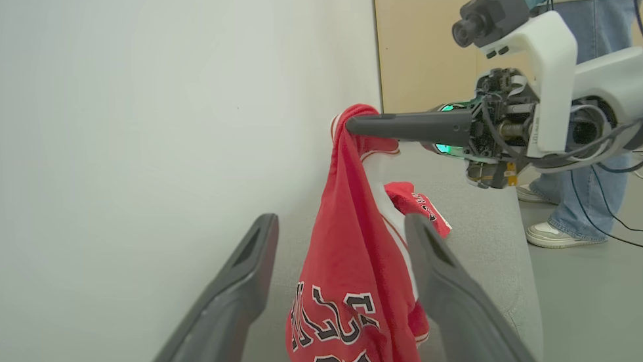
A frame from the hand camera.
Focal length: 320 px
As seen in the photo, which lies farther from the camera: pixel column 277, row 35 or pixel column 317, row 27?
pixel column 317, row 27
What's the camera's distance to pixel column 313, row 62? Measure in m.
1.41 m
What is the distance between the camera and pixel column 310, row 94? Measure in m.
1.38 m
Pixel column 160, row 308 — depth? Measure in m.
0.78 m
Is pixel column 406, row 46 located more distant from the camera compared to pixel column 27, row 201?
yes
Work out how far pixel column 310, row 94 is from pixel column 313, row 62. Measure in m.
0.15 m
